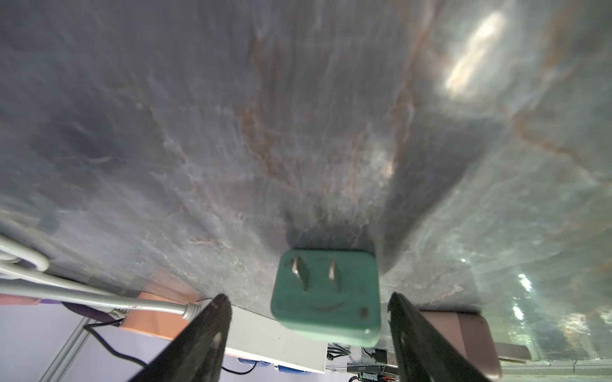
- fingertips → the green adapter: 2.0 centimetres
